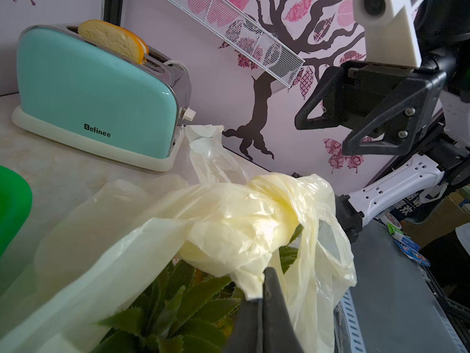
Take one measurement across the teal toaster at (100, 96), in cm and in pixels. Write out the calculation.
Real size: about 18.4 cm
Opposite edges: (85, 151), (113, 52)
Size in the image = sqrt((113 - 85)^2 + (151 - 52)^2) = 103 px
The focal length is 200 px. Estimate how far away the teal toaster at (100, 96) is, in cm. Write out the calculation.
Distance from the camera = focal length * real size / size in the image = 200 * 18.4 / 103 = 35.7 cm
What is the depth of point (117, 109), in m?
0.360
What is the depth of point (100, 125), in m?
0.370
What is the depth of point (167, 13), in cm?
57.6
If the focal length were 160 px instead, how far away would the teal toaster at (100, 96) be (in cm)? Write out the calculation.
Distance from the camera = focal length * real size / size in the image = 160 * 18.4 / 103 = 28.6 cm
